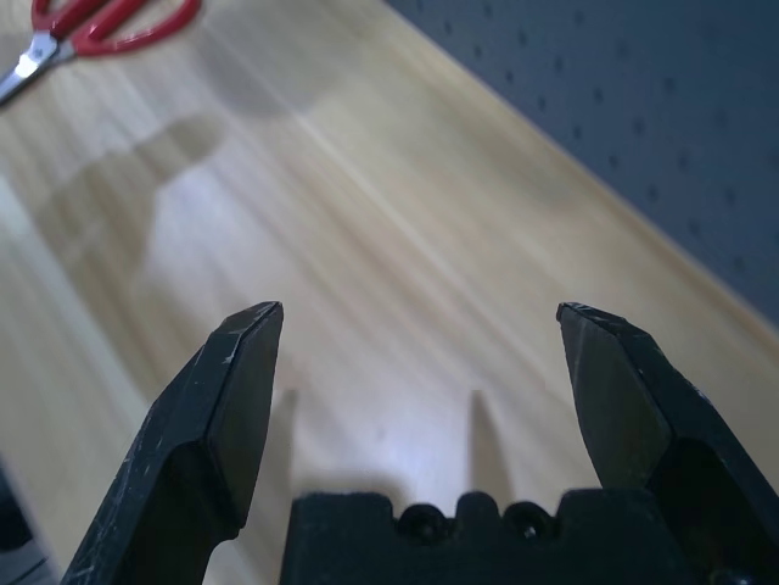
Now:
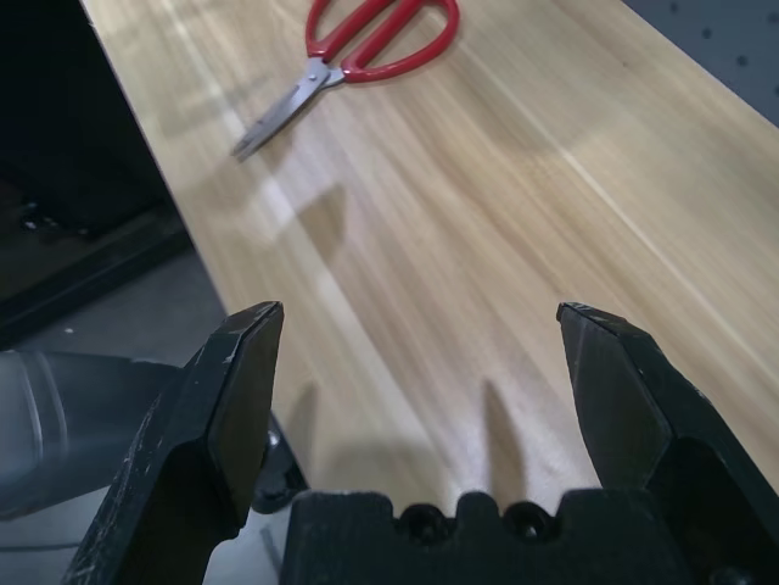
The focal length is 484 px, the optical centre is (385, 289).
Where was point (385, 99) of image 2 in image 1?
[121, 74]
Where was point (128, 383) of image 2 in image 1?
out of view
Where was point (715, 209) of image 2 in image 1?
[431, 157]
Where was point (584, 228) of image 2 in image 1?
[313, 184]
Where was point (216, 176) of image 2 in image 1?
out of view
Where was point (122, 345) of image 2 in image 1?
out of view
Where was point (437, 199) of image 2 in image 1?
[170, 168]
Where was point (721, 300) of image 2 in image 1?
[433, 237]
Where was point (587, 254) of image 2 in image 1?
[314, 207]
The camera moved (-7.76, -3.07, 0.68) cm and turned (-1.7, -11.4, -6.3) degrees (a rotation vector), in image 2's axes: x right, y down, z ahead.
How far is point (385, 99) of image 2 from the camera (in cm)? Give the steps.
In image 1: (121, 74)
Lens distortion: small
Without the rotation = (121, 74) rotated by (1.7, 11.4, 6.3) degrees = (256, 53)
Disparity in x = 256 − 385 = -129 px
Pixels from centre = 256 − 385 = -129 px
Depth = (focal length × move right − pixels from centre × move ahead) / disparity = (484 × (-7.76) − (-129) × 0.68) / (-129) = (-3755.84 − (-87.72)) / (-129) = -3668.12 / (-129) = 28.4 cm
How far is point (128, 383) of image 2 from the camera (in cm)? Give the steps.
In image 1: out of view, so can't triangulate
Estimated depth ≈ 32.8 cm
